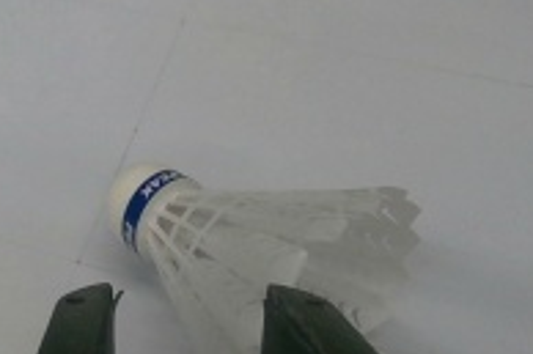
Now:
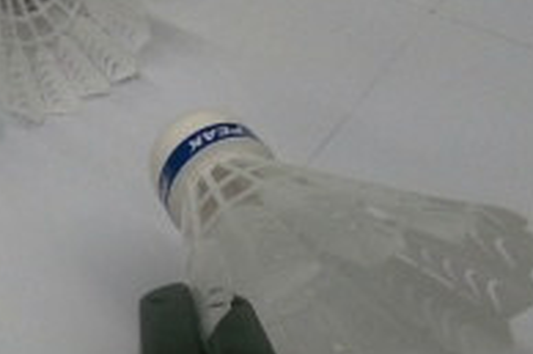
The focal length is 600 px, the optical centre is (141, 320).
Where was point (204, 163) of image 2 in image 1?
moved
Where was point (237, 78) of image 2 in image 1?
out of view
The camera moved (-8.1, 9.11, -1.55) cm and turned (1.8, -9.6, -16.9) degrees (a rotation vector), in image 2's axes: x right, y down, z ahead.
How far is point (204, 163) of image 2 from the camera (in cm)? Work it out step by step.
In image 1: it moved, so can't triangulate
Depth by eye ≈ 12.9 cm
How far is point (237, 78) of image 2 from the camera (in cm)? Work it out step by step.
In image 1: out of view, so can't triangulate
Depth by eye ≈ 19.8 cm
